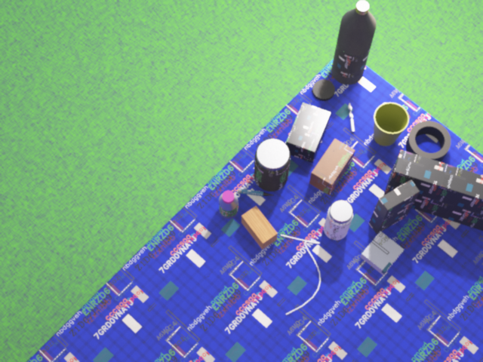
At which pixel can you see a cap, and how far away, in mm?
[323,90], 2301 mm

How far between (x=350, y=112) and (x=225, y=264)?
0.531m

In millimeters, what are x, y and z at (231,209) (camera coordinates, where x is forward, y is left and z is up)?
(2114, 25, -70)

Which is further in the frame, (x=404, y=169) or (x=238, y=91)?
(x=238, y=91)

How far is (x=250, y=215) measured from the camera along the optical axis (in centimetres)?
212.6

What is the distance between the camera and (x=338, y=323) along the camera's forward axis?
207.4 cm

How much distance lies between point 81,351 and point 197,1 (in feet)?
5.340

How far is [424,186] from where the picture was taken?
2.048m

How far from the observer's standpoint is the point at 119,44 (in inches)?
124.81

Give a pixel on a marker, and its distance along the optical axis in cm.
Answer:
(253, 192), 219.0 cm

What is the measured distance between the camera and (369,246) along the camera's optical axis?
212.0cm

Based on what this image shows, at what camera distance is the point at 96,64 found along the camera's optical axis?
313.7 cm

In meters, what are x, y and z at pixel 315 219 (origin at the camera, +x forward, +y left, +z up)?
(2.176, -0.188, -0.096)

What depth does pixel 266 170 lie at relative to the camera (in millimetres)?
2084

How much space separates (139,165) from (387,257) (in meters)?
1.156

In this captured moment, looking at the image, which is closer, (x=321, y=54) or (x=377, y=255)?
(x=377, y=255)

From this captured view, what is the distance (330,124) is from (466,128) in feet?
3.122

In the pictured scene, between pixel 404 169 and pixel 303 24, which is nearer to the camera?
pixel 404 169

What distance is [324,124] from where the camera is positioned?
2198mm
